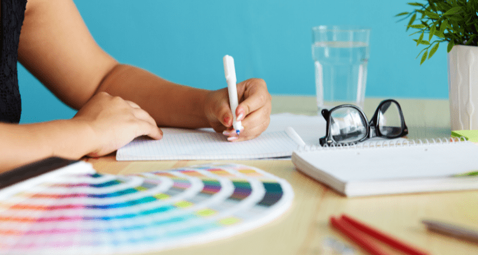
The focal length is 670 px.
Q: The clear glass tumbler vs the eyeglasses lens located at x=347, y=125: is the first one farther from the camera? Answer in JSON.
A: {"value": true}
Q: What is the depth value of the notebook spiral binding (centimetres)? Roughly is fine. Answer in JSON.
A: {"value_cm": 89}
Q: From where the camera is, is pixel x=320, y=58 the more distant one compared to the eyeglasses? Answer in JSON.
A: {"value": true}
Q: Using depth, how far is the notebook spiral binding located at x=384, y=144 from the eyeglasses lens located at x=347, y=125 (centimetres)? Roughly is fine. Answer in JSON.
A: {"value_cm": 10}
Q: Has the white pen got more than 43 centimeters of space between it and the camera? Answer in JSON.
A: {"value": true}
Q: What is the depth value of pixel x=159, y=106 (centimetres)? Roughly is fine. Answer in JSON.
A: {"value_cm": 115}
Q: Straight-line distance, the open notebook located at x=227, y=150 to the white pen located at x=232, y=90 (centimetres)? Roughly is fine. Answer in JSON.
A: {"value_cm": 11}
